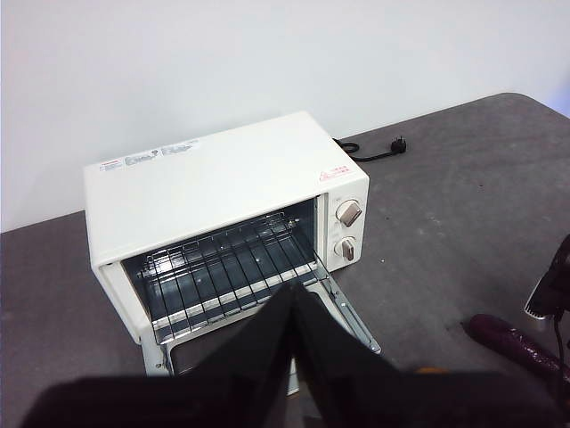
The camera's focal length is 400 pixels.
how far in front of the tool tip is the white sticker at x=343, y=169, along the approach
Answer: about 435 millimetres
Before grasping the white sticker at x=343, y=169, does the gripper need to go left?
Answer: nope
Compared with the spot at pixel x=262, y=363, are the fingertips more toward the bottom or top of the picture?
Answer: top
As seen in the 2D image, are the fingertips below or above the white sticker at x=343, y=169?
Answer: below
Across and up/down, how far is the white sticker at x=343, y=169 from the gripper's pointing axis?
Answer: 69 millimetres right and 65 millimetres down
